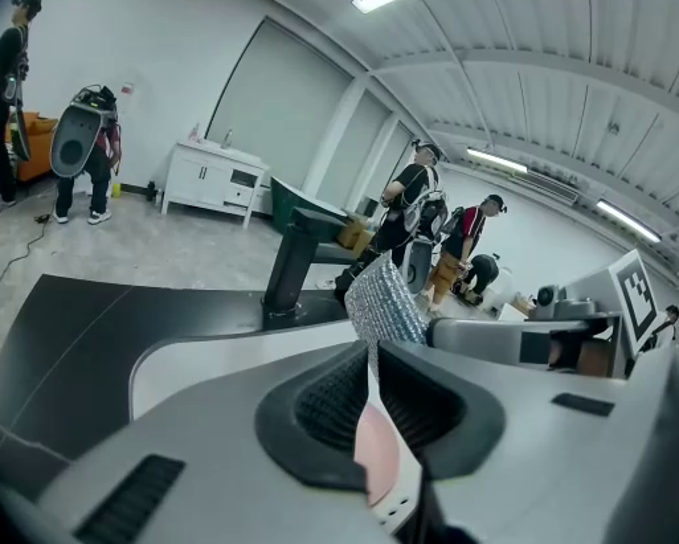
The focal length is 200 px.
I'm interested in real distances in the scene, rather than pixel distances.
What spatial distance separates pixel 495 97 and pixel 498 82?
0.955ft

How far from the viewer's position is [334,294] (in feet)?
1.530

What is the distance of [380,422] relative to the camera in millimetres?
259

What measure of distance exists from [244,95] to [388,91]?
7.429 feet

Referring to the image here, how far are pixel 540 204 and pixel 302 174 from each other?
174.21 inches

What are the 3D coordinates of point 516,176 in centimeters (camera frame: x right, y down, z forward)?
(318.7, -166.4, 250.2)

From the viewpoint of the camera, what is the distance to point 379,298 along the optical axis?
0.141 metres

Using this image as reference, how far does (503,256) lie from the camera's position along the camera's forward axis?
3.211 metres

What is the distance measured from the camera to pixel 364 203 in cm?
374.7

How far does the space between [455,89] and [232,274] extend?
3370mm

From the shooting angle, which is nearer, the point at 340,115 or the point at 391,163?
the point at 340,115

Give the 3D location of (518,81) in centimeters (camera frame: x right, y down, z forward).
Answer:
(178.3, -192.7, 97.7)

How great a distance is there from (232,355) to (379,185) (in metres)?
3.999

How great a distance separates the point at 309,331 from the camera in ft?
1.163

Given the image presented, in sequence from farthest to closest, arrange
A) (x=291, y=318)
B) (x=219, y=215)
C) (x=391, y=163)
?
(x=391, y=163) > (x=219, y=215) > (x=291, y=318)

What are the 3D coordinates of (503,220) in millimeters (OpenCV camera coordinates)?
(3302, -974, 3136)

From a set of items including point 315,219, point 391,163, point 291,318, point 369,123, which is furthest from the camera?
point 391,163

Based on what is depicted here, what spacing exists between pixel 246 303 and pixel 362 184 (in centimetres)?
344.4

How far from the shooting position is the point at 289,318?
341 mm

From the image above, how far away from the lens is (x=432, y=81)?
179.9 cm

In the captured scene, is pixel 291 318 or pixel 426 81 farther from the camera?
pixel 426 81

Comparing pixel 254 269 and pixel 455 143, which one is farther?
pixel 455 143

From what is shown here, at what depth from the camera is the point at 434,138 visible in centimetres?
326.0
